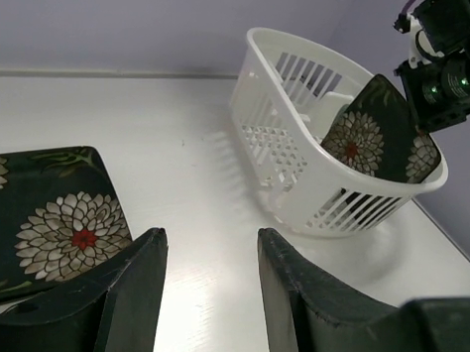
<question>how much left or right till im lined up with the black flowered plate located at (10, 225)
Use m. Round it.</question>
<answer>Left: 0.23 m.</answer>
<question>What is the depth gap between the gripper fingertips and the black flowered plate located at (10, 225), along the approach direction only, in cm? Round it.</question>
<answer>About 16 cm.</answer>
